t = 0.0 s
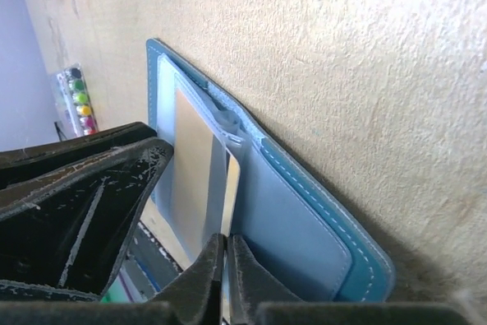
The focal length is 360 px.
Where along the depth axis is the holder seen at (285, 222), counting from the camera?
About 0.118 m
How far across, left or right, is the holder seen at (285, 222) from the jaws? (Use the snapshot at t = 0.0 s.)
Right by 0.020 m
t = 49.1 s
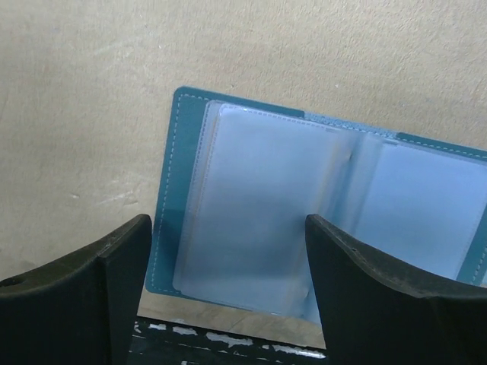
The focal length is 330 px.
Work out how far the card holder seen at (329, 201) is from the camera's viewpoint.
About 0.153 m
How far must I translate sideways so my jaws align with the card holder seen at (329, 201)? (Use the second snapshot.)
Right by 0.047 m
